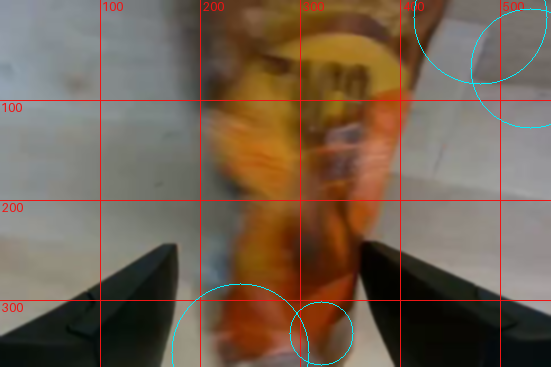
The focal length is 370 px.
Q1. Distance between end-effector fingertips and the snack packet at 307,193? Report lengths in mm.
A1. 27

